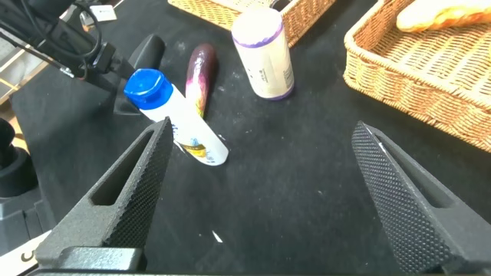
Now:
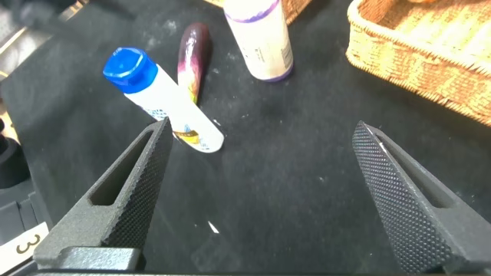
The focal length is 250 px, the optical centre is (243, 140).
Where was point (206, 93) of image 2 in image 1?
[212, 110]
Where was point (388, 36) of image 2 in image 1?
[381, 62]
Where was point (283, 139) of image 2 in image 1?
[284, 154]
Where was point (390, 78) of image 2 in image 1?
[383, 99]
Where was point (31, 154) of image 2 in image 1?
[40, 164]
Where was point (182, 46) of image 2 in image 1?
[191, 65]
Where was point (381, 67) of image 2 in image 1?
[375, 89]
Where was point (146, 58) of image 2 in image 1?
[163, 79]
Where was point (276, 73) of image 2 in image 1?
[278, 92]
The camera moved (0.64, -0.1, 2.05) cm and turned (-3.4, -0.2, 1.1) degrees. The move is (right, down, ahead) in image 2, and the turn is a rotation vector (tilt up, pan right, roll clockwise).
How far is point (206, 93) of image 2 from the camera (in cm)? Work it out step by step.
Match in image 1: (212, 110)
Lens distortion: small
Without the rotation = (212, 110) rotated by (3.4, 0.2, -1.1) degrees = (212, 95)
Parallax in x = 212 - 206 = 6 px, too small to triangulate
Depth by eye ≈ 38.4 cm
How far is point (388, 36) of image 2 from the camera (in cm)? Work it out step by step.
Match in image 1: (381, 62)
Lens distortion: small
Without the rotation = (381, 62) rotated by (3.4, 0.2, -1.1) degrees = (383, 42)
Parallax in y = 42 - 36 = 6 px, too small to triangulate
Depth by eye ≈ 24.4 cm
